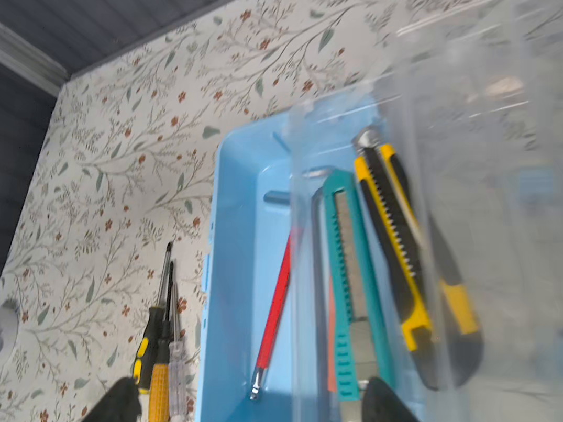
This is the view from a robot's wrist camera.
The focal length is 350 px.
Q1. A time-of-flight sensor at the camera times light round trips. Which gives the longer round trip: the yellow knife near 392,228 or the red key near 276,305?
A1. The red key

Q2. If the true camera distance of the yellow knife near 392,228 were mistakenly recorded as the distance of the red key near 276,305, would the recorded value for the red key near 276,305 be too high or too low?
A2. Too low

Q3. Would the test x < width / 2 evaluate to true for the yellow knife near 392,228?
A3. No

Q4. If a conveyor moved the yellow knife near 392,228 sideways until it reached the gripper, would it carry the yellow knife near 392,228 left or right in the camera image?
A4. Left

